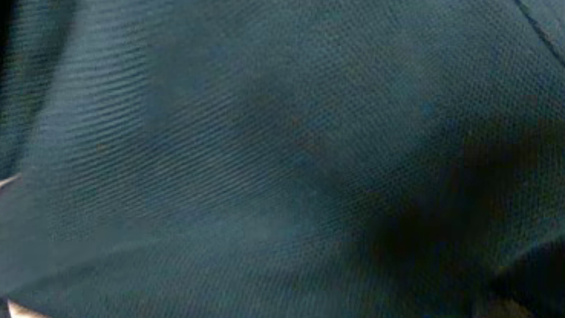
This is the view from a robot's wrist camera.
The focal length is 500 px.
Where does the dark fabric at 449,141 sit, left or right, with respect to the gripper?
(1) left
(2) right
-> 2
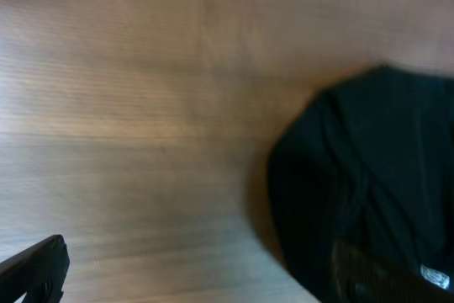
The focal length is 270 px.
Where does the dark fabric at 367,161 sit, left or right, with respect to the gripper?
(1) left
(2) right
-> 2
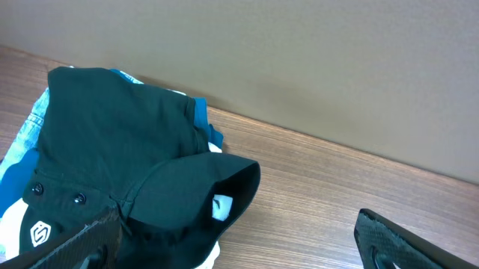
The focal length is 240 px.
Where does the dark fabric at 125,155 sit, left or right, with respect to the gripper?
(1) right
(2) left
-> 2
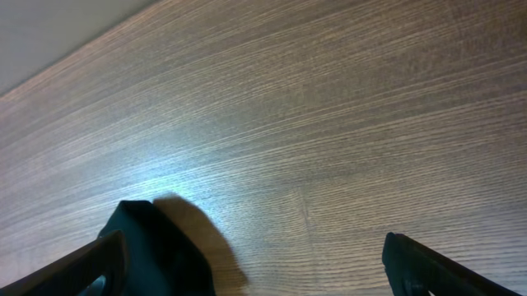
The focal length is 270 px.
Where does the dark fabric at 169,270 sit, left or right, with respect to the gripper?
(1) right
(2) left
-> 2
